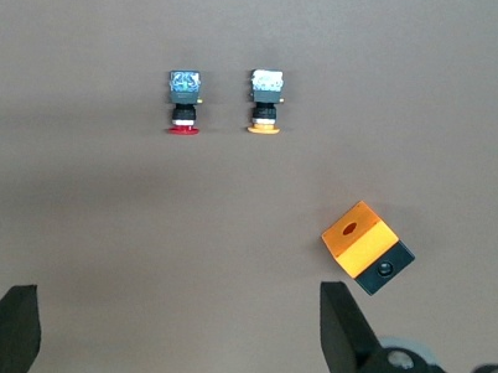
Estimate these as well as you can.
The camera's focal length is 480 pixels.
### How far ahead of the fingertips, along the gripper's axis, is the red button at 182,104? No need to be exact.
0.43 meters ahead.

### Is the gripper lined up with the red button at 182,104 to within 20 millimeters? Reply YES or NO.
NO

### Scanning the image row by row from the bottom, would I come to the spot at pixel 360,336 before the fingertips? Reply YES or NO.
YES.

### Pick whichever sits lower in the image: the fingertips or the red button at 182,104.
In the image, the fingertips appear lower than the red button at 182,104.

